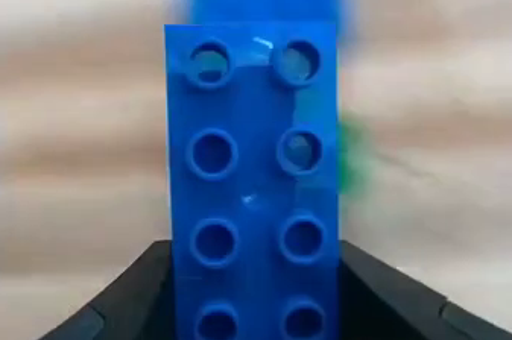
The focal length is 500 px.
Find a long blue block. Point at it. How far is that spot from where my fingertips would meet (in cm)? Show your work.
Where the fingertips would meet: at (259, 260), depth ≈ 10.9 cm
Long blue block: at (251, 188), depth ≈ 8.9 cm
Forward = object depth − fingertip depth = 8.9 − 10.9 = -2.0 cm
Right of the fingertips ≈ -0.3 cm
Down from the fingertips ≈ -1.6 cm
Distance = √(forward² + right² + down²) = √((-2.0)² + (-0.3)² + (-1.6)²) = 2.6 cm
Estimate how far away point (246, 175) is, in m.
0.09
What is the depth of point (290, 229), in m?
0.09
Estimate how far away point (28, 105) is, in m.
0.23
